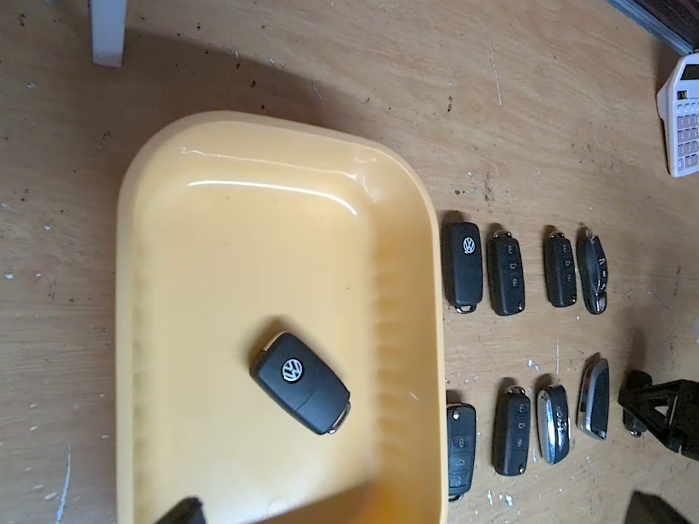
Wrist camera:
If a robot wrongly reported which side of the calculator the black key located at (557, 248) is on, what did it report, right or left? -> right
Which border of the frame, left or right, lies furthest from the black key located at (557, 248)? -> left
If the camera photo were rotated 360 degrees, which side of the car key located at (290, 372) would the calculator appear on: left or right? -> right
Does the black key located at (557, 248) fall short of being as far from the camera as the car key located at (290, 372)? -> no
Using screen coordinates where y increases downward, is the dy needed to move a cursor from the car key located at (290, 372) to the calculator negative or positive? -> negative
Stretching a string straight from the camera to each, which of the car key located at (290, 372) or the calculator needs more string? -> the calculator
